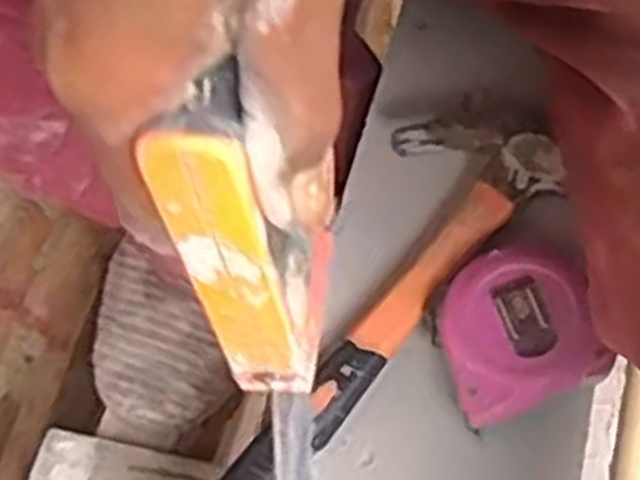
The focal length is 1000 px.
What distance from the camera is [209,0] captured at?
8.80 inches

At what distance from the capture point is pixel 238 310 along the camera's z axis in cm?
28.1

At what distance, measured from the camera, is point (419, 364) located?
489mm

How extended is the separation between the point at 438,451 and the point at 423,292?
0.251 feet

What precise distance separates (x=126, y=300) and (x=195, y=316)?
42 mm

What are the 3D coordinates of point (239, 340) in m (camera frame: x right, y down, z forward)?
(-0.022, 0.029, 0.297)

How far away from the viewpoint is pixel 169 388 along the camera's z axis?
22.69 inches

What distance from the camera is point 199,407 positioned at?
0.57 m

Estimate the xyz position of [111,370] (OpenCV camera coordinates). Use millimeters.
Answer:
(-111, 71, 584)

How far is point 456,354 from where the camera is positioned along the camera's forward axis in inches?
17.93

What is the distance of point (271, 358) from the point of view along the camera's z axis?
0.30m

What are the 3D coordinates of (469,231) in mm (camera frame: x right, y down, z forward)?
(76, -4, 497)

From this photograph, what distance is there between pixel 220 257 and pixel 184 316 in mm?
331

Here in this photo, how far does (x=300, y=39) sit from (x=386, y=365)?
0.928ft

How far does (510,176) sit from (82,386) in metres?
0.54

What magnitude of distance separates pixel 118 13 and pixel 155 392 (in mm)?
380

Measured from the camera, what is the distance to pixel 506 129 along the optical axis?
0.51m

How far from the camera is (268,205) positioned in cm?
24.6
